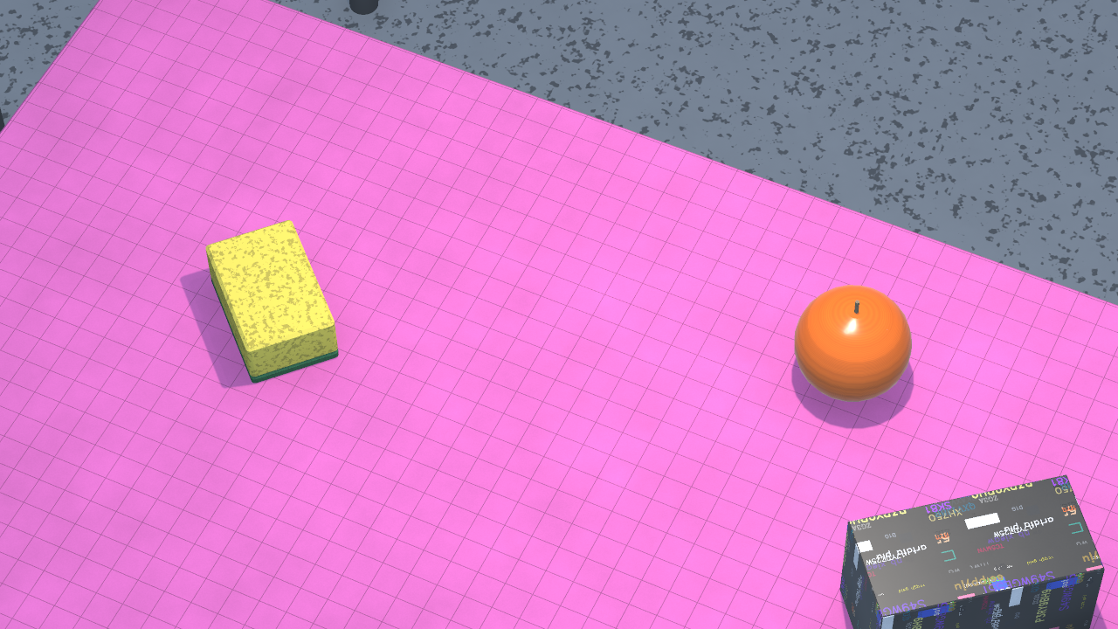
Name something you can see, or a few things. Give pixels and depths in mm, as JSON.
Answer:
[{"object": "box", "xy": [976, 563], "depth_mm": 1690}]

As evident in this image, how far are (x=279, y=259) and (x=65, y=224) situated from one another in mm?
157

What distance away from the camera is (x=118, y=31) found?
2.027 m

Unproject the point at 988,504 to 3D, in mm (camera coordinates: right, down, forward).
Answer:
(241, 107, 1712)

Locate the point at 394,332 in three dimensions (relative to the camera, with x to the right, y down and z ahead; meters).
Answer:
(-0.101, 0.011, 1.880)

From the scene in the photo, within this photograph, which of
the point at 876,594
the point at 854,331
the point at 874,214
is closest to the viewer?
the point at 876,594

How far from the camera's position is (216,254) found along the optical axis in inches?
73.68

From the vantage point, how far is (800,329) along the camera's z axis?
1.820 metres

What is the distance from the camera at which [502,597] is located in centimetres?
176.9

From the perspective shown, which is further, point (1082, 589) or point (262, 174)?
point (262, 174)

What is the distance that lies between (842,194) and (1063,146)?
216mm

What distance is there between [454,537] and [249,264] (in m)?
0.219

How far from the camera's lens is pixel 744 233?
1921mm

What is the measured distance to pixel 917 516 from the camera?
1708 mm

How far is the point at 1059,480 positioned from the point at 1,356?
2.122ft

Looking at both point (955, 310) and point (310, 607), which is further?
point (955, 310)

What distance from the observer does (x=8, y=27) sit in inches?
116.44

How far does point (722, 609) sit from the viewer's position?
1762mm
